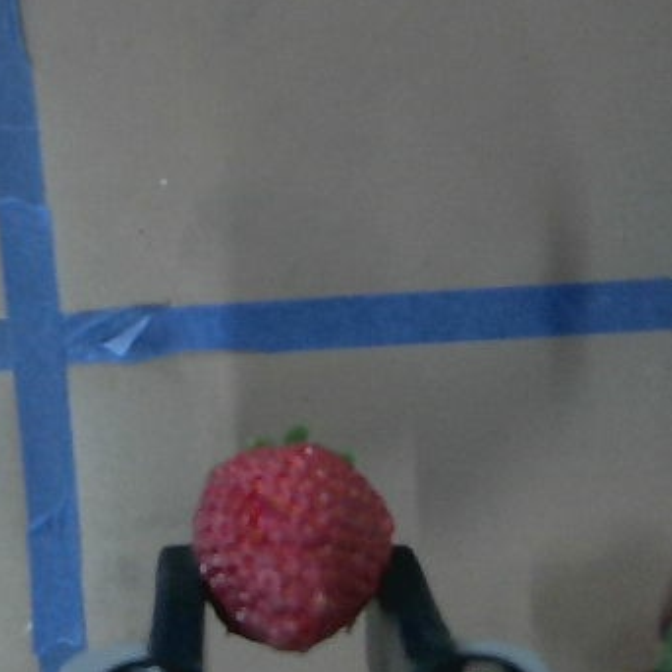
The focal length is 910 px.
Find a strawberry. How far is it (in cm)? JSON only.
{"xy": [289, 527], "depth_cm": 14.0}
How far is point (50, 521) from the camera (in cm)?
17.7
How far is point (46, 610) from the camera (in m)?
0.180
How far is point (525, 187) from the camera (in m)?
0.166
